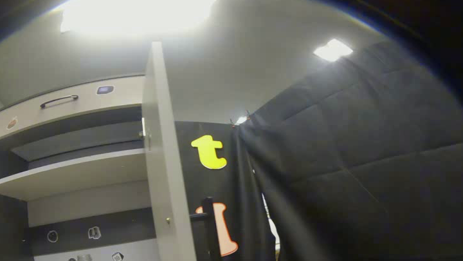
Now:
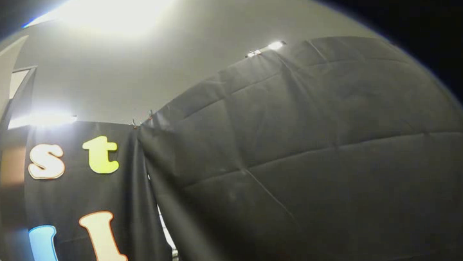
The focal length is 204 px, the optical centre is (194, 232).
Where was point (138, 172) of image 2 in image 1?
[244, 168]
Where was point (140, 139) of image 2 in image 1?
[242, 138]
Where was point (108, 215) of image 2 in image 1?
[222, 206]
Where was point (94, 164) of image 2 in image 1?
[205, 160]
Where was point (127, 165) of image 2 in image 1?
[234, 162]
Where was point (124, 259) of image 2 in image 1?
[235, 246]
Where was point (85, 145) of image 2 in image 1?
[194, 143]
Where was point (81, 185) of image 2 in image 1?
[195, 179]
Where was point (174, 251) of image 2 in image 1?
[277, 241]
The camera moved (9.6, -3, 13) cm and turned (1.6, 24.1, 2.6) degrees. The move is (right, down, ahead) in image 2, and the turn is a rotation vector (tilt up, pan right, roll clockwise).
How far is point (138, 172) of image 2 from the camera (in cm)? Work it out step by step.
In image 1: (244, 168)
Lens distortion: too large to triangulate
Depth ≈ 105.2 cm
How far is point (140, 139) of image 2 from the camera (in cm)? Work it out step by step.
In image 1: (242, 138)
Lens distortion: too large to triangulate
Depth ≈ 109.7 cm
